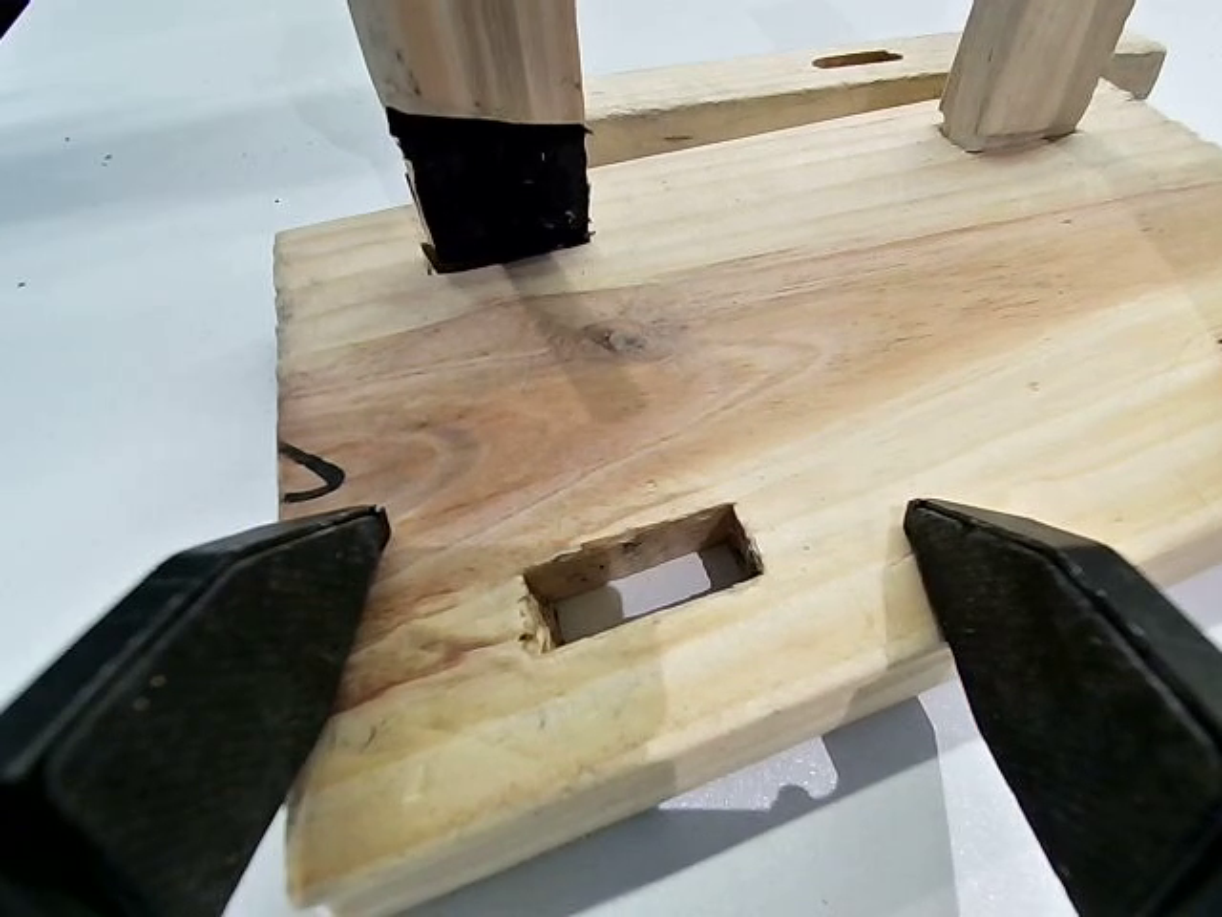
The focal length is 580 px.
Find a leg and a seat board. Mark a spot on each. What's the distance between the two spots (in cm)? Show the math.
Leg: pixel (478, 77), depth ≈ 11.8 cm
Seat board: pixel (762, 383), depth ≈ 11.4 cm
Difference in the image plane ≈ 8.5 cm
Depth difference = 11.8 − 11.4 = 0.4 cm
Straight-line distance = √(difference in the image plane² + depth difference²) = √(8.5² + 0.4²) = 8.5 cm
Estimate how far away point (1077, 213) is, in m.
0.144
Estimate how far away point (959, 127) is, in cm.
16.4
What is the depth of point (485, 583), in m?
0.090
